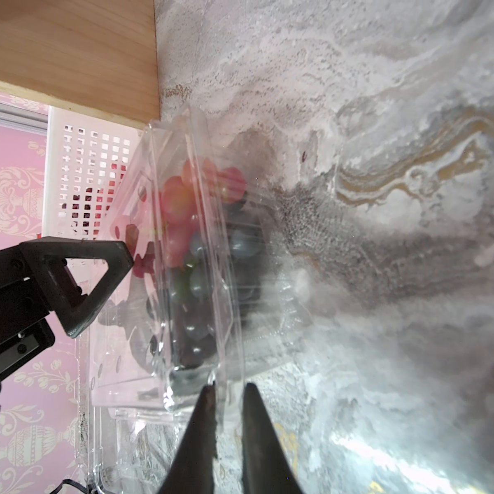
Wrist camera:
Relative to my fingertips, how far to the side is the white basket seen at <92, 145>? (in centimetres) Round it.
16cm to the left
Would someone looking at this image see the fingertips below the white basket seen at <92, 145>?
Yes
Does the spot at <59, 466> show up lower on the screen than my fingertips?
Yes
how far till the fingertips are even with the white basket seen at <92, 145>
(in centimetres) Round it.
About 28cm
